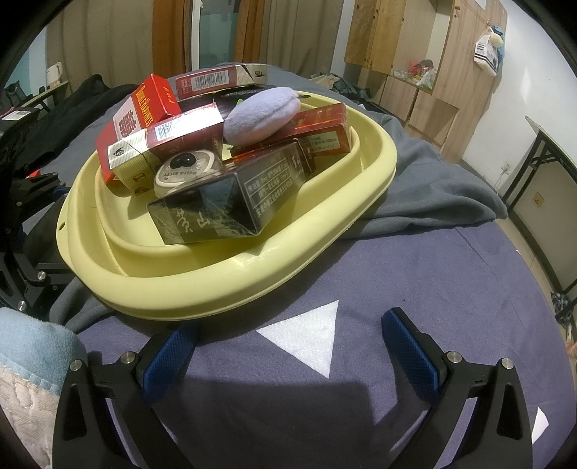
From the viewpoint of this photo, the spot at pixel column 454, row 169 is 16 centimeters away.
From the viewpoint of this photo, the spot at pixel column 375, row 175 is 11 centimeters away.
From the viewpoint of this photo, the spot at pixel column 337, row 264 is 12 centimeters away.
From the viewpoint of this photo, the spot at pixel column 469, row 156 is 128 centimeters away.
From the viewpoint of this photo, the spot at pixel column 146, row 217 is 13 centimeters away.
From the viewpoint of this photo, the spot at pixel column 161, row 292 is 7 centimeters away.
